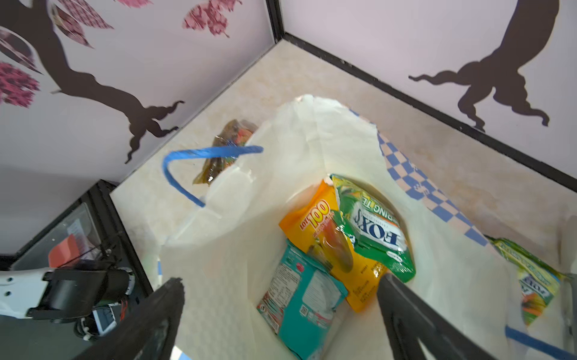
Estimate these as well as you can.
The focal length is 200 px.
Q: Is the labelled green packet located at (367, 221) inside 54 centimeters of the manipulator's finger tips? Write 1 for yes and 0 for no.
A: 1
Q: Estimate how far the teal packet located at (299, 303) sits to the left or right of the gripper tips. Report lengths in cm. Count left as positive.
A: -3.0
Q: How far forward must the end effector still travel before its fingertips draw level with the yellow-orange packet located at (311, 230)? Report lengths in cm.
A: 23.1
Q: How far in front of the end effector tip, along its axis, is the teal packet located at (299, 303)? Report lengths in cm.
A: 15.6
Q: How much do the fingers need to go left or right to get in line with the yellow-orange packet located at (311, 230)? Report lengths in cm. Use signs: + is left.
A: -5.4
